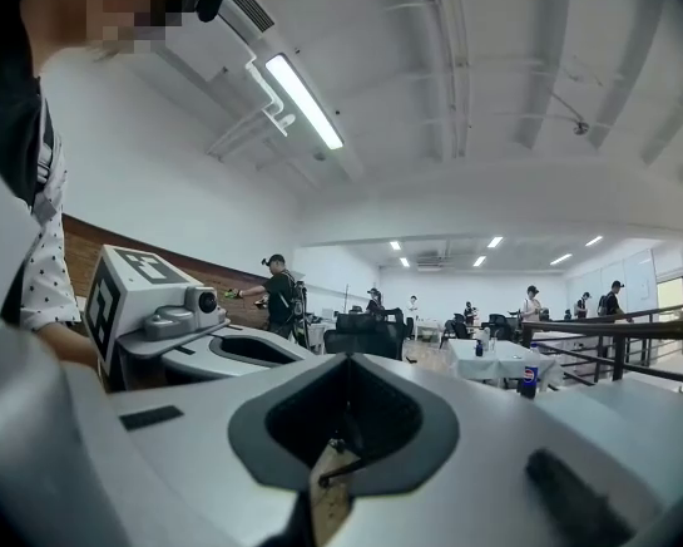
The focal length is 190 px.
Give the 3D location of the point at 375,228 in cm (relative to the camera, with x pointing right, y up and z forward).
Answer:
(51.2, 67.4, 275.4)

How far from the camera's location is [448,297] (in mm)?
4766

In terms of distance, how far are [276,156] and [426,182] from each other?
2327 millimetres

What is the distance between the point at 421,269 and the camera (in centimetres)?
494.5

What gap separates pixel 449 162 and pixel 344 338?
2.866 m

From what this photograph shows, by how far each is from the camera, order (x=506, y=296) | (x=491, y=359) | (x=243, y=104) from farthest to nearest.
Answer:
(x=506, y=296) → (x=243, y=104) → (x=491, y=359)

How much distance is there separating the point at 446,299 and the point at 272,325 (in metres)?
4.589

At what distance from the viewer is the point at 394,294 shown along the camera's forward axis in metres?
5.367

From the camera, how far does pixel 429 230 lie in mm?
2392

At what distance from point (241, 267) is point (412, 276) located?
14.422 ft

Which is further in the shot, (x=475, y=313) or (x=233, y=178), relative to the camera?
(x=475, y=313)

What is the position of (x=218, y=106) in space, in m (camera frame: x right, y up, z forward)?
(-1.526, 1.985, 1.555)

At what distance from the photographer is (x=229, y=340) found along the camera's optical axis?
0.131 m

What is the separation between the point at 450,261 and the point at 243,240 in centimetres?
486.3

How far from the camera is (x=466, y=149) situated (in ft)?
6.657

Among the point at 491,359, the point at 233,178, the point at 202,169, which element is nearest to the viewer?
the point at 491,359

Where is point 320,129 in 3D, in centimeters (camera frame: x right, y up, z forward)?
(-24.1, 149.8, 165.3)

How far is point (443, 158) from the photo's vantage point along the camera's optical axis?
2278 mm

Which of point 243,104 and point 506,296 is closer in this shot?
point 243,104

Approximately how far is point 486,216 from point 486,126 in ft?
4.275

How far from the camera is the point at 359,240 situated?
2.888 meters

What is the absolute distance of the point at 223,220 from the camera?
225.2 cm

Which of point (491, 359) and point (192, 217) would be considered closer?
point (491, 359)
